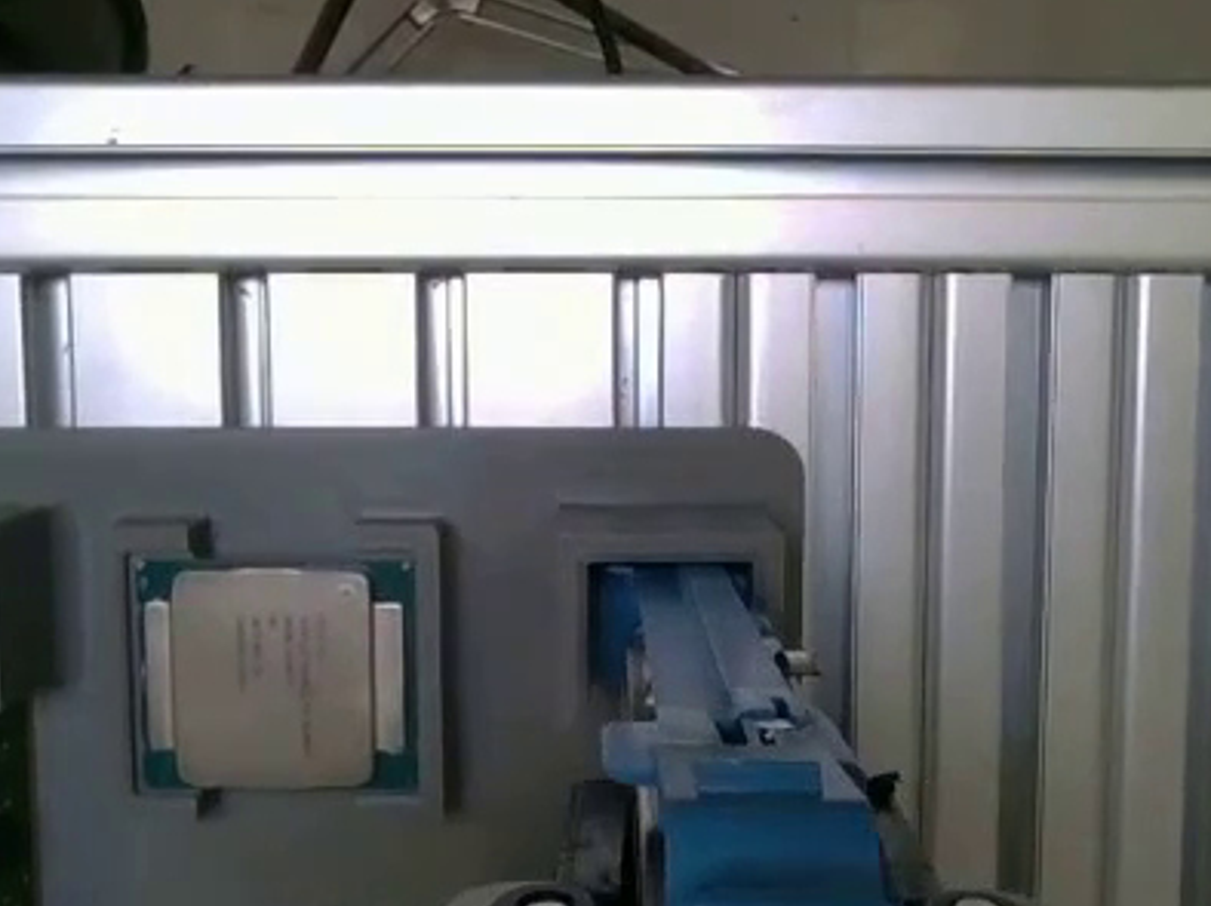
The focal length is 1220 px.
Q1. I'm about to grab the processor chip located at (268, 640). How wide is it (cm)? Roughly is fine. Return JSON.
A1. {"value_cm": 4}

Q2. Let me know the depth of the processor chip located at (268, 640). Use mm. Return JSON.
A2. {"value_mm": 226}

